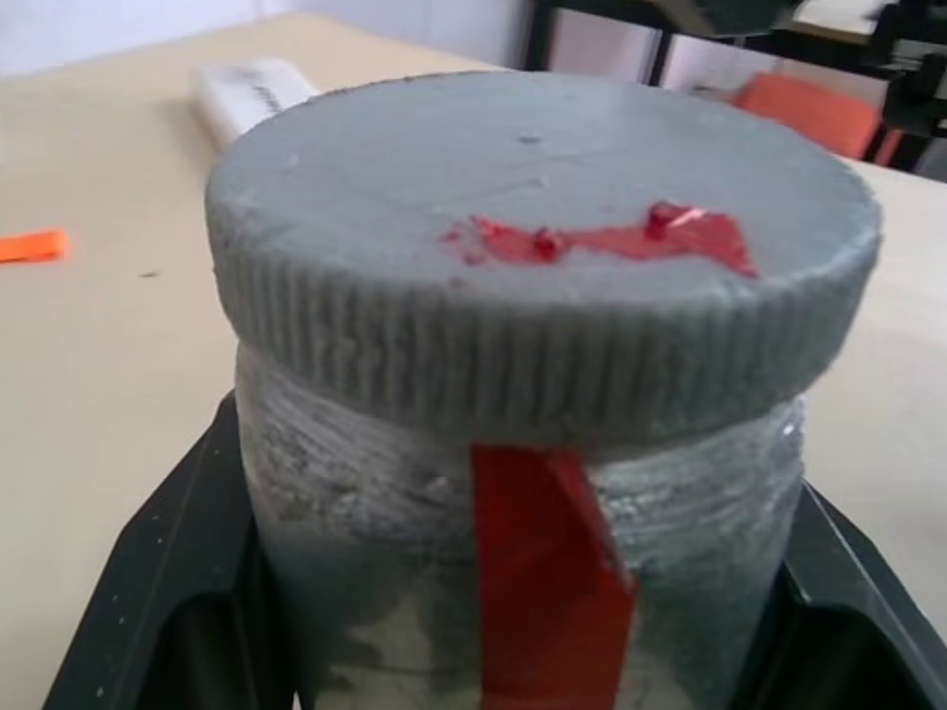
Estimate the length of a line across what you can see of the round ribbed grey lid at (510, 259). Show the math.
Real size ≈ 5.0 cm
Edges: (215, 259), (874, 259)
Size in pixels = 874 - 215 = 659 px
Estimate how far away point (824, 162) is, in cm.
6.2
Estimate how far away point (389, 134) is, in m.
0.063
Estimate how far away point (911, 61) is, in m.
0.146
